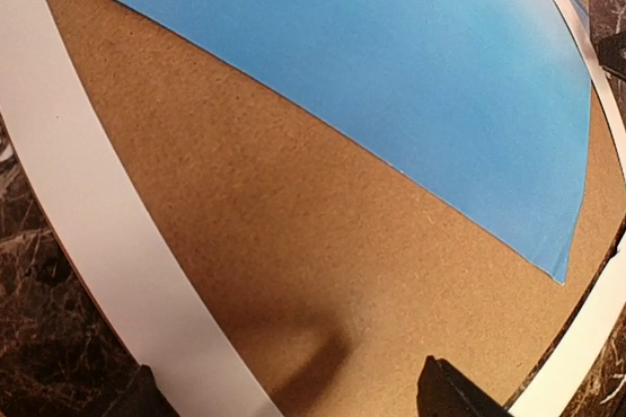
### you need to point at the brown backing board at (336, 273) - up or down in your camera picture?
up

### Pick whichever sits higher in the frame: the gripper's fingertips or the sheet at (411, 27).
the sheet at (411, 27)

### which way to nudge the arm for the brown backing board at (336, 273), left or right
right

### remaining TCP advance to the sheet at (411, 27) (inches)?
3.5 in

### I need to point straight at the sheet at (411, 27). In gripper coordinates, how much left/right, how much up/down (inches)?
right by 1.9 in and up by 3.4 in

